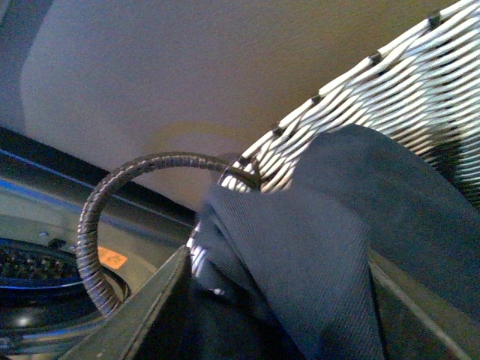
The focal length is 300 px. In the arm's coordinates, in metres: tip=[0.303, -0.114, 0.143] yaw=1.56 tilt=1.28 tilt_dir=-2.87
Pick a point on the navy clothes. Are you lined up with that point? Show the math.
Navy clothes: at (322, 248)
Where the gripper would land if it went straight down: (271, 254)
Error right in the picture ≈ 0.017 m
Error up in the picture ≈ -0.002 m
Picture right, in the arm's axes = (cos(yaw), sin(yaw)) = (cos(1.56), sin(1.56)) = (0.011, 1.000)
Picture up, in the arm's axes = (-sin(yaw), cos(yaw)) = (-1.000, 0.011)
Move = error right × picture right + error up × picture up = 0.017 × (0.011, 1.000) + (-0.002) × (-1.000, 0.011) = (0.002, 0.017) m
Goal = tip + move = (0.303, -0.114) + (0.002, 0.017) = (0.305, -0.097) m
Length of the move = √(0.002² + 0.017²) = 0.017 m
Lined up (within 0.02 m)? 0.017 < 0.02, so yes
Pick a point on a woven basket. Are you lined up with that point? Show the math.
Woven basket: at (389, 97)
Where the gripper would land if it went straight down: (271, 254)
Error right in the picture ≈ 0.047 m
Error up in the picture ≈ 0.137 m
Picture right, in the arm's axes = (cos(yaw), sin(yaw)) = (cos(1.56), sin(1.56)) = (0.011, 1.000)
Picture up, in the arm's axes = (-sin(yaw), cos(yaw)) = (-1.000, 0.011)
Move = error right × picture right + error up × picture up = 0.047 × (0.011, 1.000) + 0.137 × (-1.000, 0.011) = (-0.136, 0.049) m
Goal = tip + move = (0.303, -0.114) + (-0.136, 0.049) = (0.167, -0.065) m
Length of the move = √((-0.136)² + 0.049²) = 0.145 m
Lined up (within 0.02 m)? 0.145 ≥ 0.02, so no
